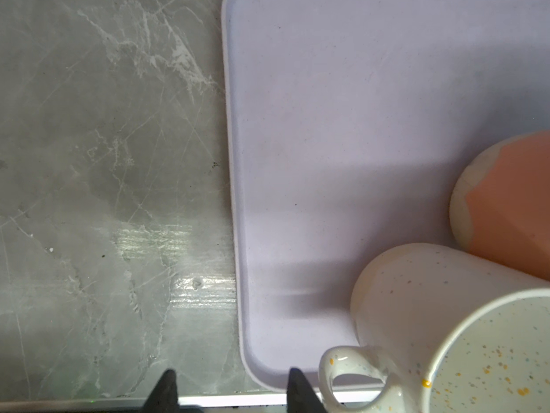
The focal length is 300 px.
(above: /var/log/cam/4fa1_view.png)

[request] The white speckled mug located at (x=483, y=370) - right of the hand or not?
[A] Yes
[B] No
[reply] A
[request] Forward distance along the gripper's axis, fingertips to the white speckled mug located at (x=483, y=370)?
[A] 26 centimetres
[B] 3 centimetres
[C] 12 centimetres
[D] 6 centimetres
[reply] D
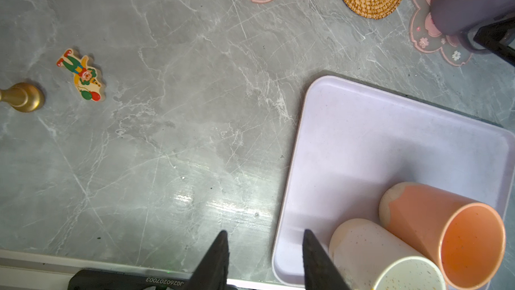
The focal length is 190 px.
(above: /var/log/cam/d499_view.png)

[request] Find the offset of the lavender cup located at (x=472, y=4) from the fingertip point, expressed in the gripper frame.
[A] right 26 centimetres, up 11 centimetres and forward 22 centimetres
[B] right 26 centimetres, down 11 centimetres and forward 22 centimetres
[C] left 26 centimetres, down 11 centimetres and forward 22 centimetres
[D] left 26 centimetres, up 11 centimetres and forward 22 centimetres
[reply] A
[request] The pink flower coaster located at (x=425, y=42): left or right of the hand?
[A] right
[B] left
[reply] A
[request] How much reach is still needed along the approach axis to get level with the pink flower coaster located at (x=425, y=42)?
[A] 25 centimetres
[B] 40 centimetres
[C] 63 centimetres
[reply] A
